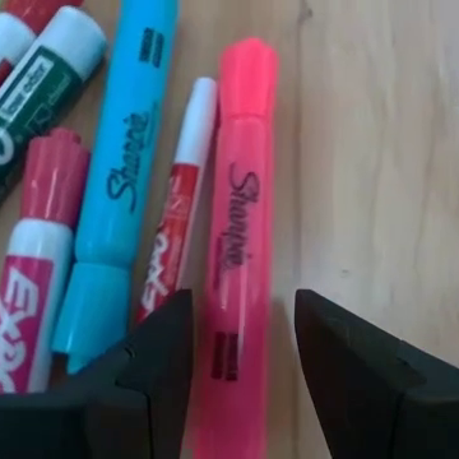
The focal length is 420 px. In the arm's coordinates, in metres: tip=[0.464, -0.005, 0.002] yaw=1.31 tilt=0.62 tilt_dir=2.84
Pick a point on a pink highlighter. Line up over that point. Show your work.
Pink highlighter: pixel (239, 255)
Spot straight below the gripper: (244, 301)
Offset right in the image ≈ -0.002 m
Offset up in the image ≈ 0.012 m
Image right, in the arm's axes = (cos(yaw), sin(yaw)) = (cos(1.31), sin(1.31)) = (0.258, 0.966)
Image up, in the arm's axes = (-sin(yaw), cos(yaw)) = (-0.966, 0.258)
Move = offset right · image right + offset up · image up = -0.002 · (0.258, 0.966) + 0.012 · (-0.966, 0.258) = (-0.012, 0.001) m
Target = tip + move = (0.464, -0.005) + (-0.012, 0.001) = (0.452, -0.004) m
Length of the move = √((-0.012)² + 0.001²) = 0.012 m
Lined up to begin with (within 0.02 m)? 0.012 < 0.02, so yes
